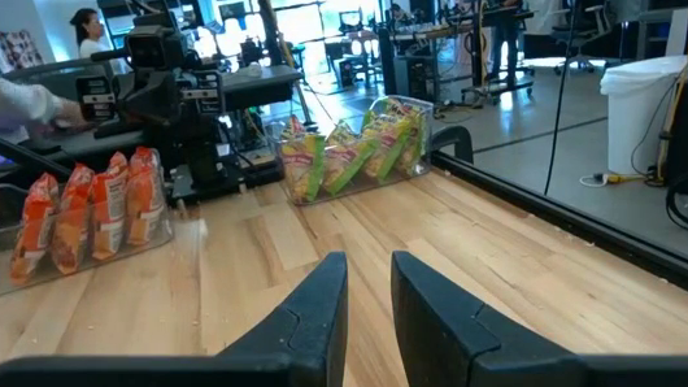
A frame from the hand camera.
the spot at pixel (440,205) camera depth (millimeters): 572
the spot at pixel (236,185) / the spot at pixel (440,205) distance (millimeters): 365
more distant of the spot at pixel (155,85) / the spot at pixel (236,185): spot at pixel (236,185)
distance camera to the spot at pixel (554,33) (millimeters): 4370
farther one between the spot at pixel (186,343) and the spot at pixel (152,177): spot at pixel (152,177)
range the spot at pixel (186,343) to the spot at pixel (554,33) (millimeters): 4955
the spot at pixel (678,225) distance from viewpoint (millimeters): 2016
